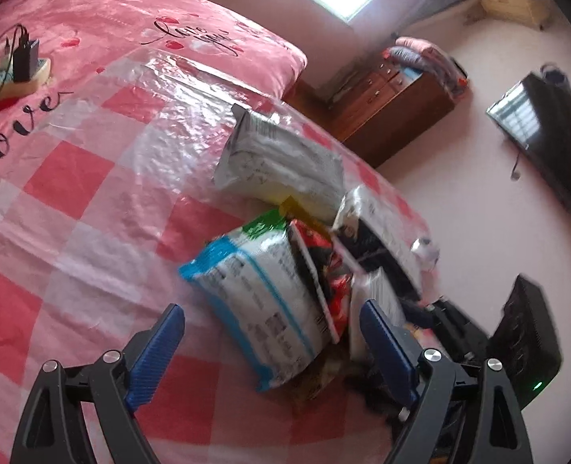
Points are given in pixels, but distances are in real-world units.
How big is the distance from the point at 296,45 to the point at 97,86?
2.367m

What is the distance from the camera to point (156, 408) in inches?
3.63

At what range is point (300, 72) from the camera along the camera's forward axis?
3.444 feet

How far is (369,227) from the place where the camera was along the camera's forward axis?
0.194 meters

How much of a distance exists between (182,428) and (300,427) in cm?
8.2

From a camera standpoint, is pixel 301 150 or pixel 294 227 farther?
pixel 301 150

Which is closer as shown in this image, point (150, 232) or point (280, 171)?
point (150, 232)

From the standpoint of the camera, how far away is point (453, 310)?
7.32 inches

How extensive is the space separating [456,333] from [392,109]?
1.443 metres

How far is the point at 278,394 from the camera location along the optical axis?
5.43 inches

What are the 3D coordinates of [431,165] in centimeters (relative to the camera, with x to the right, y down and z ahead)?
(79.3, -36.2, 112.9)

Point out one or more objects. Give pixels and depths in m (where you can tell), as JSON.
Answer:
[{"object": "blue-edged packet", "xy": [259, 293], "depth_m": 0.122}, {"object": "pink bed", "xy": [123, 30]}, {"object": "checked plastic sheet", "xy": [87, 201], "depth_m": 0.121}]

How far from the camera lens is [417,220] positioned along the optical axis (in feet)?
1.506

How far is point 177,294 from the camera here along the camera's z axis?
134 mm

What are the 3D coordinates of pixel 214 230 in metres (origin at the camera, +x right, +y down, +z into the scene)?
(-0.051, -0.001, 0.172)

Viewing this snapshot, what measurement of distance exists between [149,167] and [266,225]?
10.2 cm

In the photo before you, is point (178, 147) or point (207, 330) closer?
point (207, 330)

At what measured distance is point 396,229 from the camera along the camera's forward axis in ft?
0.785
